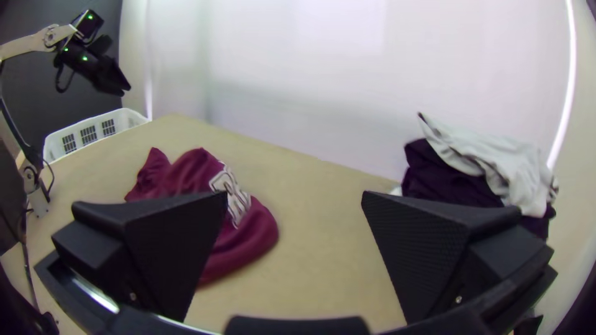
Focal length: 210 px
**Say the depth of the spot at <316, 300>.**
8.8 inches

**Say the depth of the spot at <223, 188>.**
11.7 inches

**Say the depth of the spot at <400, 68>.**
19.9 inches

**Say the depth of the spot at <328, 248>.**
12.2 inches

**Say the depth of the spot at <321, 90>.**
24.7 inches

